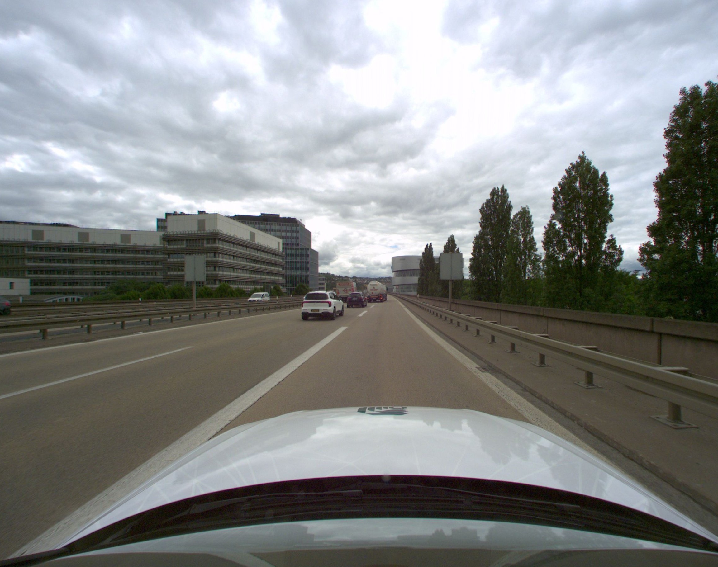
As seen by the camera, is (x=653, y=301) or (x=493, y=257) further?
(x=493, y=257)

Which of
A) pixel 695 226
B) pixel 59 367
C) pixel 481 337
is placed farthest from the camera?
pixel 695 226

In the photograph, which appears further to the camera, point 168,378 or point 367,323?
point 367,323

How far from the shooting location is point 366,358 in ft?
22.7

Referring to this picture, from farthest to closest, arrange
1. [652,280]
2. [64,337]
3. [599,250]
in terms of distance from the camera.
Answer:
[599,250], [652,280], [64,337]

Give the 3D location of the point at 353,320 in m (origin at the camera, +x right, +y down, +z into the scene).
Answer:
(-0.27, 2.04, 16.72)

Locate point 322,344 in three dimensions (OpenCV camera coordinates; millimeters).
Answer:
(-1038, 1791, 8920)

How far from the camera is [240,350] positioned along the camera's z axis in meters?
8.19

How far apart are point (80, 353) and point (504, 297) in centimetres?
3587

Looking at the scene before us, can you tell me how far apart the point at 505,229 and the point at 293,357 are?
42714mm

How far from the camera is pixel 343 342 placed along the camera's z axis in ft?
30.5

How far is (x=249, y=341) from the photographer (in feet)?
32.2

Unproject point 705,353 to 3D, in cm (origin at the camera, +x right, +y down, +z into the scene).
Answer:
(449, 90, 359)

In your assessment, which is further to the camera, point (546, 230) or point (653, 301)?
point (546, 230)

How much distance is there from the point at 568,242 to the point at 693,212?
9846 millimetres

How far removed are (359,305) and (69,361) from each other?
24.4m

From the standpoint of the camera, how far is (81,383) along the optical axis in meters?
5.27

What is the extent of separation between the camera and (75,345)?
919 cm

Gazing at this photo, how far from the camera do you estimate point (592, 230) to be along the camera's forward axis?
23097 mm

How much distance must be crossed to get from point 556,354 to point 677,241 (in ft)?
54.4

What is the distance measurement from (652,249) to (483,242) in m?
29.1

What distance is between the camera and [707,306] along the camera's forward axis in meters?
13.3

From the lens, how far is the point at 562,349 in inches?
181
